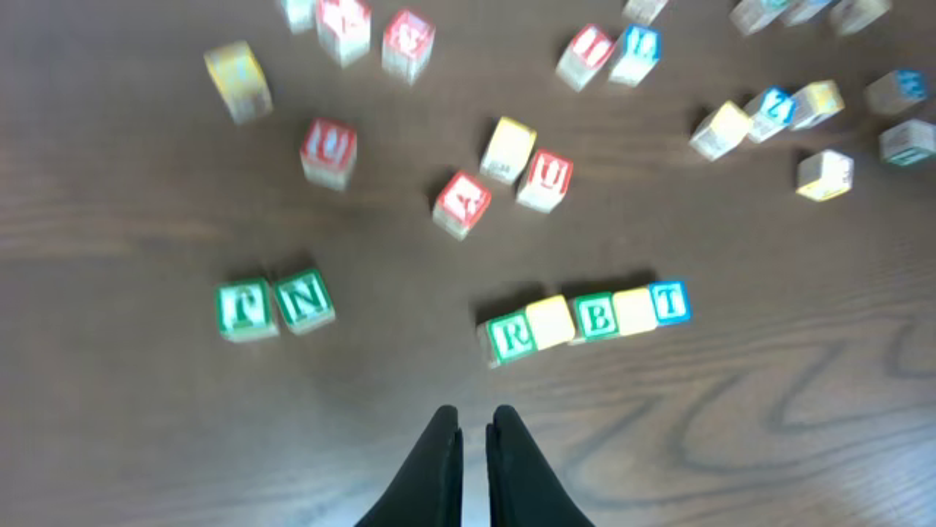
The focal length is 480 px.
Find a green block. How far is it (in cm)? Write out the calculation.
Position in the image: (303, 299)
Edges: (282, 311), (327, 292)
Size in pixels = √((327 − 282)² + (311 − 292)²) = 49 px
Actual size ≈ 2.9 cm
Distance = focal length × actual size / size in pixels = 480 × 2.9 / 49 = 28.4 cm
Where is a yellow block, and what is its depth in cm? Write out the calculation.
Position in the image: (547, 314)
Edges: (543, 300), (558, 344)
Size in pixels = √((558 − 543)² + (344 − 300)²) = 46 px
Actual size ≈ 3.2 cm
Distance = focal length × actual size / size in pixels = 480 × 3.2 / 46 = 33.4 cm
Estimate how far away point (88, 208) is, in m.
0.311
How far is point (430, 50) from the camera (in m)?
0.381
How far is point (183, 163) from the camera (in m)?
0.331
